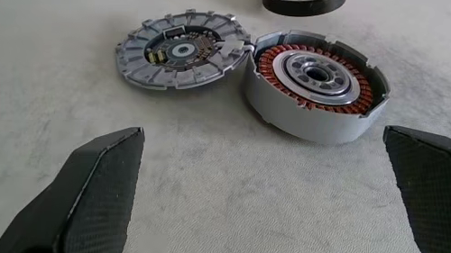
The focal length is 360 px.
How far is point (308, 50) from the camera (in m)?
0.252
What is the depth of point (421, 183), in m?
0.085
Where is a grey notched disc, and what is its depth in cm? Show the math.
Location: (187, 50)
Edge pixels: (117, 66), (247, 34)
Size in pixels = sqrt((247 - 117)^2 + (66 - 34)^2) = 134 px
Physical size: about 8.9 cm
Depth = focal length * physical size / size in pixels = 360 * 8.9 / 134 = 23.9 cm
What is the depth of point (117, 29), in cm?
27.2
